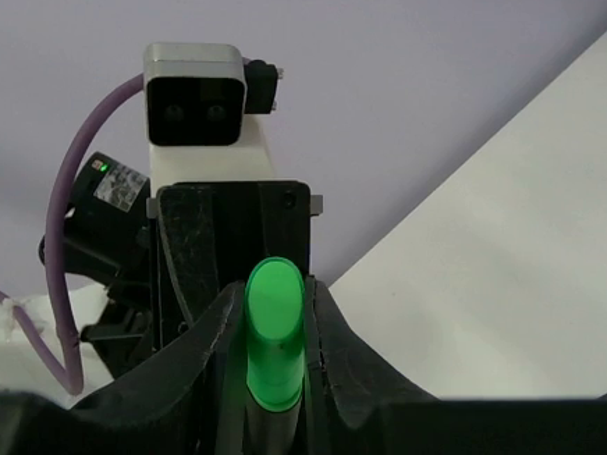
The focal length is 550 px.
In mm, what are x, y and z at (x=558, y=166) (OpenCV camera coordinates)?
(260, -62, 561)

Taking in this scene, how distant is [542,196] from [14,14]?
56.0 cm

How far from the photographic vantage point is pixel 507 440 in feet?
0.10

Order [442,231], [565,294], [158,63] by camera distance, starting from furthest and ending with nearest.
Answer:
[442,231]
[565,294]
[158,63]

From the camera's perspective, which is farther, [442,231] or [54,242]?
[442,231]

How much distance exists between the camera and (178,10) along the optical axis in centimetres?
58.1

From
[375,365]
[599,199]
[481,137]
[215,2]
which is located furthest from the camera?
[481,137]

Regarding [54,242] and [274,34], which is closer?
[54,242]

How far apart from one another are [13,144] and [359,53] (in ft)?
1.32

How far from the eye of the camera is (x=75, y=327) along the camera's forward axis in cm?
34.6

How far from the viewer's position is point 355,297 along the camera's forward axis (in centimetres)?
66.8

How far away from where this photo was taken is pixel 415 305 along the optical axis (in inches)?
22.87

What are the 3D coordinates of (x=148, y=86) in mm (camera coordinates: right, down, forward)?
(-63, -57, 223)

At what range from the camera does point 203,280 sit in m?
0.21

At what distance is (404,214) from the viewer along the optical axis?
740 mm

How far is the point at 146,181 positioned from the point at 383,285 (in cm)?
38.5

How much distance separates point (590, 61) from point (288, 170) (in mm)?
376

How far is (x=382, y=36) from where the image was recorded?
25.15 inches

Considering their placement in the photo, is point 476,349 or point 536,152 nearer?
point 476,349

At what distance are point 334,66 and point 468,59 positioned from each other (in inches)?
6.60

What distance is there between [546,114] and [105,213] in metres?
0.53

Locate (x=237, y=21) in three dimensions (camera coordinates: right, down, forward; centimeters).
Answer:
(-7.2, -22.6, 59.9)

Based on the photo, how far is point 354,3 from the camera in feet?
2.02
